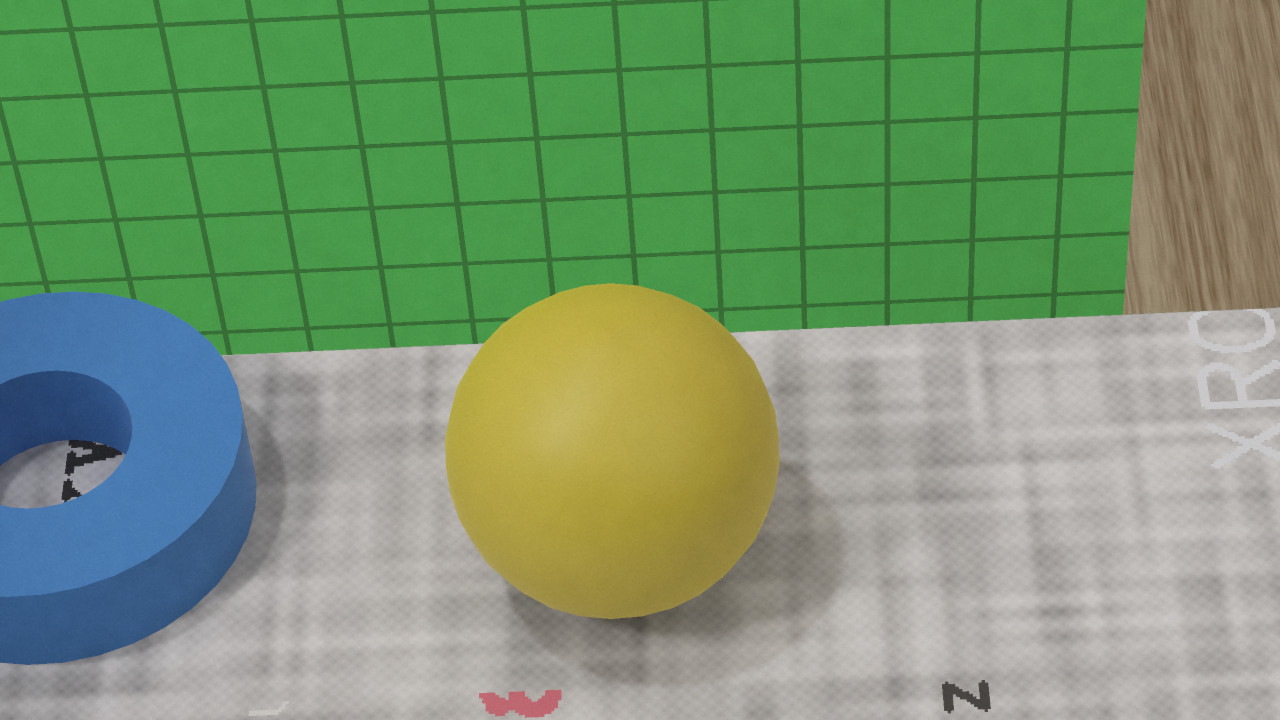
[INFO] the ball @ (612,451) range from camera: 56cm
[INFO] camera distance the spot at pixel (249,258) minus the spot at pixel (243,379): 49cm
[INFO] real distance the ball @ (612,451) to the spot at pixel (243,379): 11cm
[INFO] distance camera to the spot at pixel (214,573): 61cm
